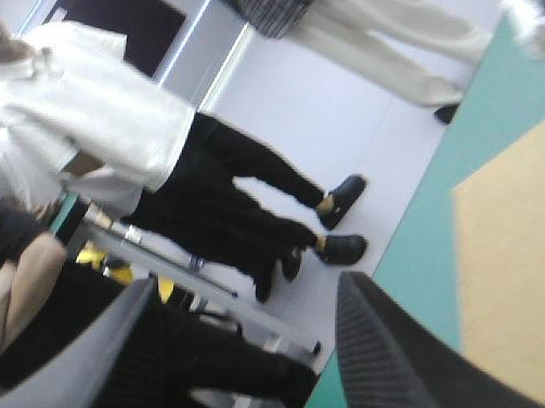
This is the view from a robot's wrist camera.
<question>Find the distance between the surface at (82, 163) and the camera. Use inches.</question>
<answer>58.1</answer>
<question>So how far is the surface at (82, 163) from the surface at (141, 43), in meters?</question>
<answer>2.512</answer>
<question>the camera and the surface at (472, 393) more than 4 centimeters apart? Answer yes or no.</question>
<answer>yes</answer>
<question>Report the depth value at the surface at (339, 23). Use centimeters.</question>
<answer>160.1</answer>
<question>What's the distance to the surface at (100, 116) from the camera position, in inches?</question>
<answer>57.6</answer>
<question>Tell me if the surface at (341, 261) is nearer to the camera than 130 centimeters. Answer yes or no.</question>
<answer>no</answer>
